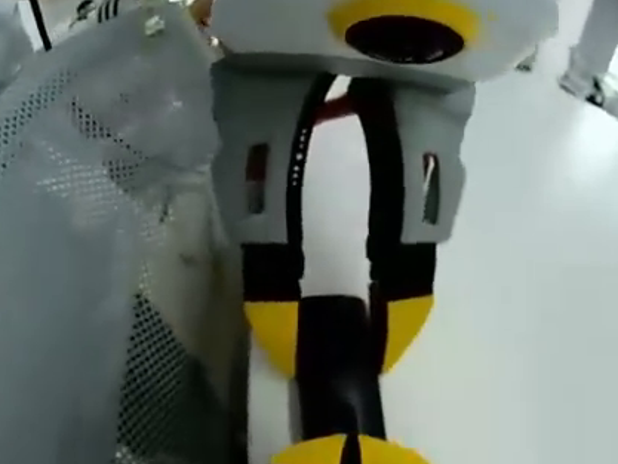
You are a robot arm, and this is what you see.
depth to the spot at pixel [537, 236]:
21.1 cm.
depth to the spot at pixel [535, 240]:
20.8 cm.
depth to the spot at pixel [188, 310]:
17.7 cm.
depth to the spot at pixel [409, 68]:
8.1 cm.
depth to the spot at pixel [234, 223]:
11.1 cm.
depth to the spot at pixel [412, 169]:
10.7 cm.
